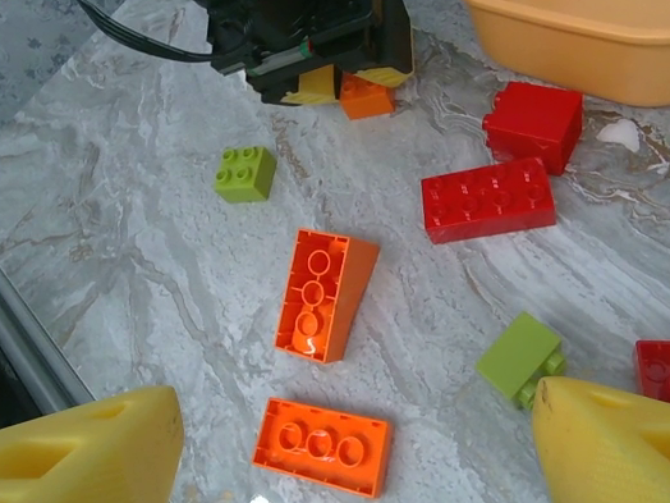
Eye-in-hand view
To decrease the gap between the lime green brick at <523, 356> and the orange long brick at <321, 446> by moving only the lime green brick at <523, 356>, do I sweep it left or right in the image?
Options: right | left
left
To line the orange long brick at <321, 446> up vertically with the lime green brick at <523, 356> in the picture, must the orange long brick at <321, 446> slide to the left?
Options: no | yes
no
